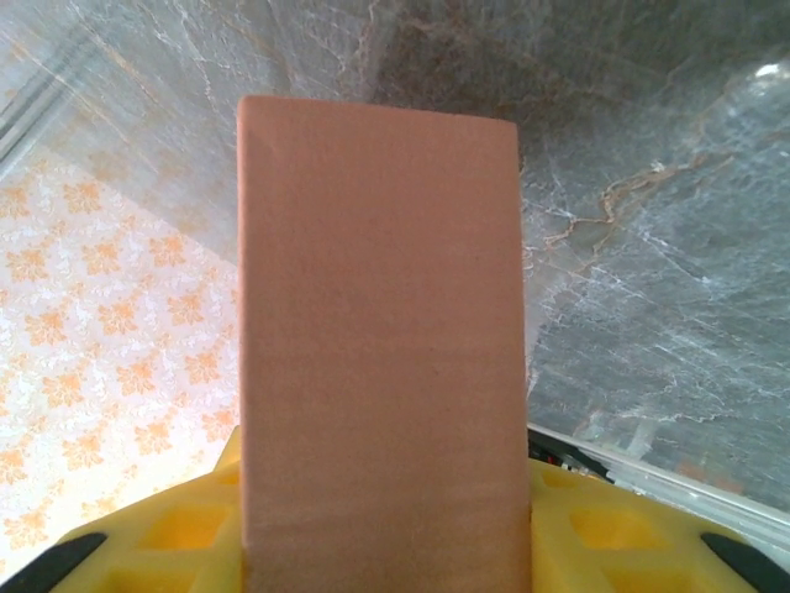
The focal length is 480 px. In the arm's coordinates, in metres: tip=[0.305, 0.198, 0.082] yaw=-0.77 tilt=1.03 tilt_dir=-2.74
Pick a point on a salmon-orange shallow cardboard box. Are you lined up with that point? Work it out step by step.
Salmon-orange shallow cardboard box: at (385, 481)
Going straight down, the gripper lands at: (561, 209)
Offset right in the image ≈ -0.003 m
Offset up in the image ≈ 0.032 m (measured parallel to the ground, though from here the point appears below the landing spot)
Image right, in the arm's axes = (cos(yaw), sin(yaw)) = (cos(-0.77), sin(-0.77)) = (0.718, -0.696)
Image up, in the arm's axes = (-sin(yaw), cos(yaw)) = (0.696, 0.718)
Move = offset right * image right + offset up * image up = -0.003 * (0.718, -0.696) + 0.032 * (0.696, 0.718) = (0.020, 0.025) m
Goal = tip + move = (0.305, 0.198) + (0.020, 0.025) = (0.325, 0.223) m
Length of the move = sqrt(0.020^2 + 0.025^2) = 0.032 m
Lined up (within 0.02 m)? 0.032 >= 0.02, so no
